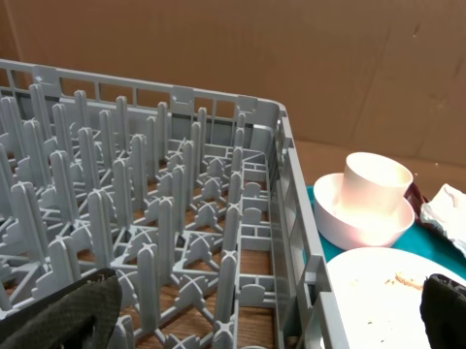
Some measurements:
### Suppose a robot must pull the plate @ (379, 301), not push it, so it lines up with the image centre. Which side of the plate @ (379, 301) should the gripper hold, left or right?
left

### Suppose the arm on whichever side of the frame is closer handles the teal tray @ (417, 241). Is that the left-side arm?
no

